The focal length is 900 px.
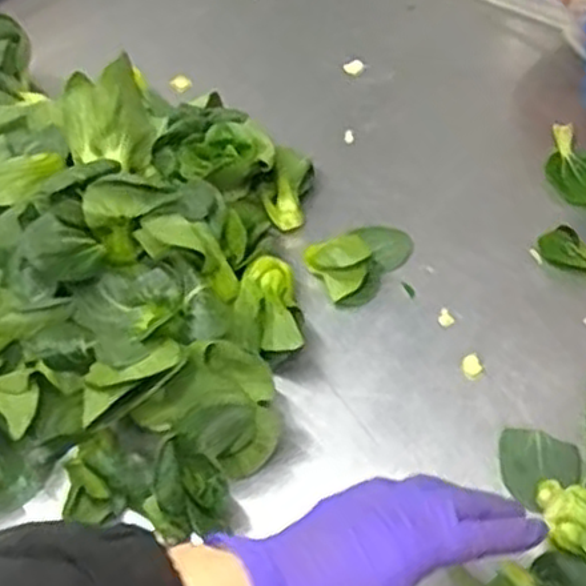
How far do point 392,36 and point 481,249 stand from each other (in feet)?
1.118

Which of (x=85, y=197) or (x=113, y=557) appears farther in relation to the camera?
(x=85, y=197)

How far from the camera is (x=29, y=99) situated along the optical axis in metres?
0.863

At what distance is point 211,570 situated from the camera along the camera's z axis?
0.436 metres

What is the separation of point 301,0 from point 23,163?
0.384m

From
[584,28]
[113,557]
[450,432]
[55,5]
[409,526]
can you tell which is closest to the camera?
[113,557]

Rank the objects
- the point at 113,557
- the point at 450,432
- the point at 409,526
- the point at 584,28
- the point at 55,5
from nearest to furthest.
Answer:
the point at 113,557 < the point at 409,526 < the point at 450,432 < the point at 584,28 < the point at 55,5

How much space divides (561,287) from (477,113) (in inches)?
9.64

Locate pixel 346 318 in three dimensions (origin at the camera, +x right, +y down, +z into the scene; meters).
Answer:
(0.043, 0.021, 0.716)

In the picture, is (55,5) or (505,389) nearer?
(505,389)

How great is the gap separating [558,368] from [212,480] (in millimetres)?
264

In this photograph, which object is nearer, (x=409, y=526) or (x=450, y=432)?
(x=409, y=526)

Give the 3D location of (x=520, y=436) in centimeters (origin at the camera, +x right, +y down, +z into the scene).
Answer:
(15.8, 9.9, 61.7)

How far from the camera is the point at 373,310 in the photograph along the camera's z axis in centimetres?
71.5

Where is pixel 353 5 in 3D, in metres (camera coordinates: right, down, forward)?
(0.067, -0.320, 0.980)

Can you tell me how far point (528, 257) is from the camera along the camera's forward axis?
723 mm

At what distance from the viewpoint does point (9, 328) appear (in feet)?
2.249

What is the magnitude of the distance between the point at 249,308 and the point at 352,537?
263 mm

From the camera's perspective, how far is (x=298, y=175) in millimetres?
780

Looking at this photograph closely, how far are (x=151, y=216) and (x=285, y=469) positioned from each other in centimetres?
21.6

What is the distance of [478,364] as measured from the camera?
668 mm

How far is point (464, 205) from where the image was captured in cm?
77.4

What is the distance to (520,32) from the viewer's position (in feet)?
3.159
